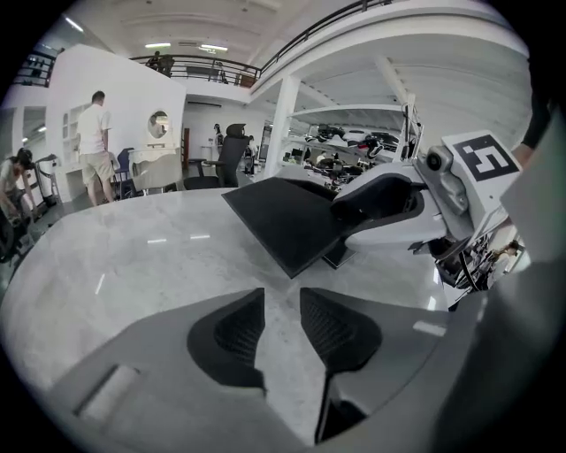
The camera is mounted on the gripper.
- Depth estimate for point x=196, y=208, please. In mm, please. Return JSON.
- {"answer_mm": 295}
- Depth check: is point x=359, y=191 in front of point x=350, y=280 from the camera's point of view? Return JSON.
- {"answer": true}
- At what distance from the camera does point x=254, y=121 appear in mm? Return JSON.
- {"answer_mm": 4519}
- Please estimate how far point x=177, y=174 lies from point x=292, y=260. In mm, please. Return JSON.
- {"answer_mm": 1086}
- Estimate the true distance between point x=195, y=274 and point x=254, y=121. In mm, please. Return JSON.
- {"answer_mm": 6094}
